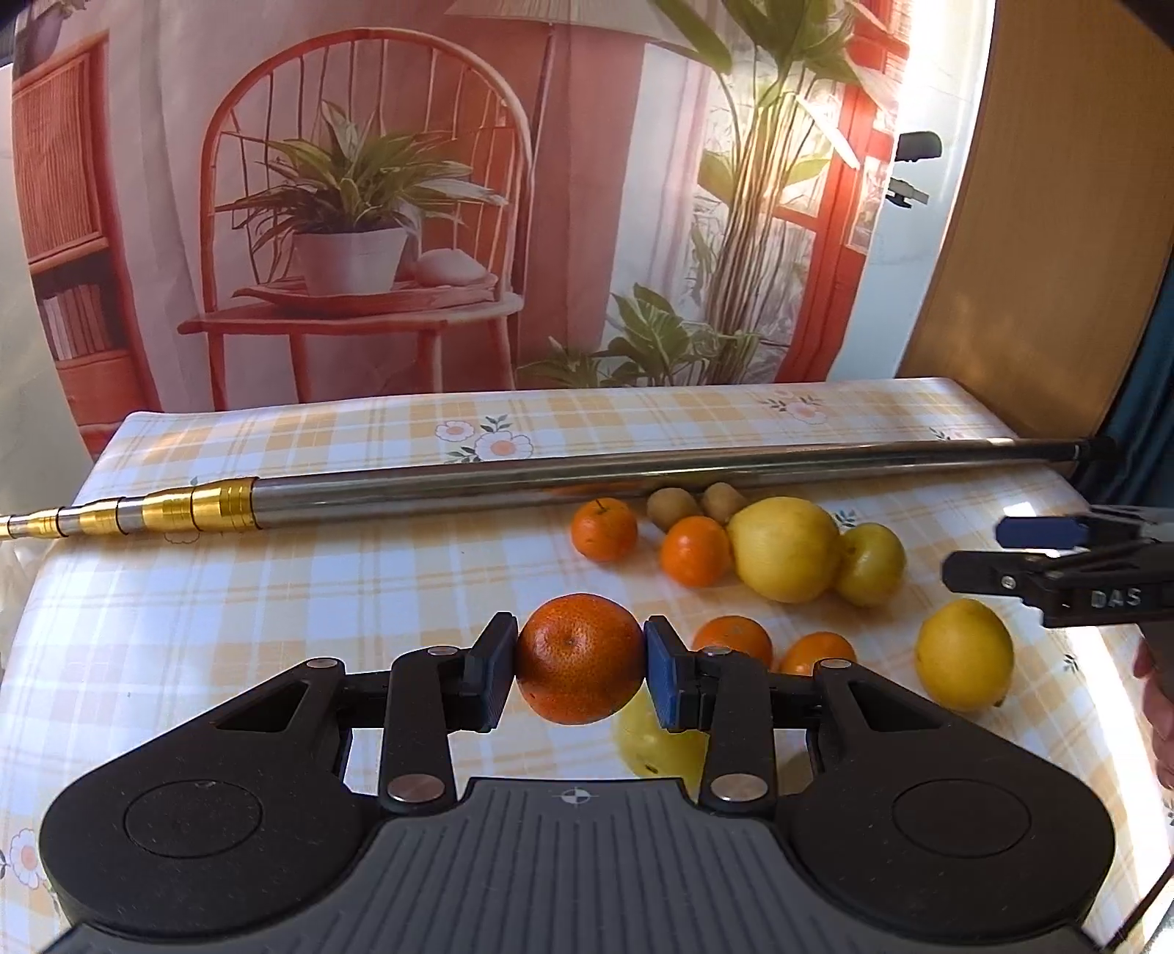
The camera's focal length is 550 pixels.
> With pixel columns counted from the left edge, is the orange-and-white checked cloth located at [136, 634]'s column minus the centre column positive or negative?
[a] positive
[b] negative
b
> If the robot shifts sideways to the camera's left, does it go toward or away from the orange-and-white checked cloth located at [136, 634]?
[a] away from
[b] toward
b
